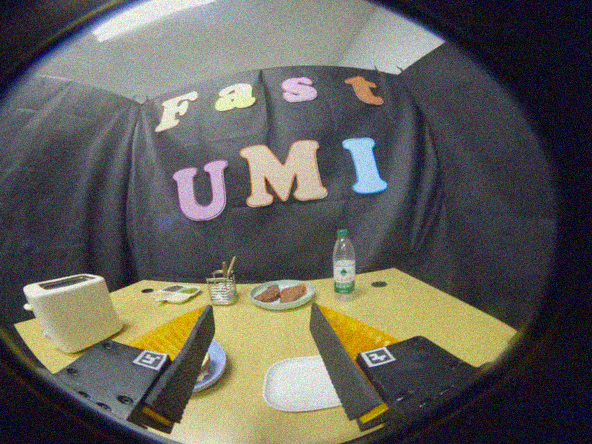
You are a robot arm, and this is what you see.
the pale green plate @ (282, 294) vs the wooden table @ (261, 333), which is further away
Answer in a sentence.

Given the pale green plate @ (282, 294) and the wooden table @ (261, 333), the farther one from the lens is the pale green plate.

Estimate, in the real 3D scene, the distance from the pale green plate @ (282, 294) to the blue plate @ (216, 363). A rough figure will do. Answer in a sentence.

A straight line from the pale green plate @ (282, 294) to the blue plate @ (216, 363) would be 376 millimeters long.

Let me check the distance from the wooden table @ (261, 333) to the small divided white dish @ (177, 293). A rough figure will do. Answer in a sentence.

The distance of the wooden table @ (261, 333) from the small divided white dish @ (177, 293) is about 406 millimeters.

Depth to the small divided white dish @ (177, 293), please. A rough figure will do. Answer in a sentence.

From the viewpoint of this photo, the small divided white dish @ (177, 293) is 600 millimeters away.

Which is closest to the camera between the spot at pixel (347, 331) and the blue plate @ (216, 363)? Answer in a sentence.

The nearer to the camera, of the spot at pixel (347, 331) and the blue plate @ (216, 363), is the spot at pixel (347, 331).

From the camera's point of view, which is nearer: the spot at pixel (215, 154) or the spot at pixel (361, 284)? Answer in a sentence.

The spot at pixel (215, 154) and the spot at pixel (361, 284) differ in depth, and the closer of them is the spot at pixel (361, 284).

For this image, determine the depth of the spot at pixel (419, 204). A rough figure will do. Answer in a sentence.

Seen from the camera, the spot at pixel (419, 204) lies at a depth of 825 millimeters.

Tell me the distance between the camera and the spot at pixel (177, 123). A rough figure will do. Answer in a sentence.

The distance between the lens and the spot at pixel (177, 123) is 939 millimeters.

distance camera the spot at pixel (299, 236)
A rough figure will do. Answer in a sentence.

By my estimate, the spot at pixel (299, 236) is 935 millimeters from the camera.

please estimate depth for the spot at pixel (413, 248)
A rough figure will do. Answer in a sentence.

Relative to the camera, the spot at pixel (413, 248) sits at a depth of 835 millimeters.

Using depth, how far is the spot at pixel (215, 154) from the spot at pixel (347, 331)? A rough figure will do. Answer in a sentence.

The distance separating the spot at pixel (215, 154) and the spot at pixel (347, 331) is roughly 1058 millimeters.

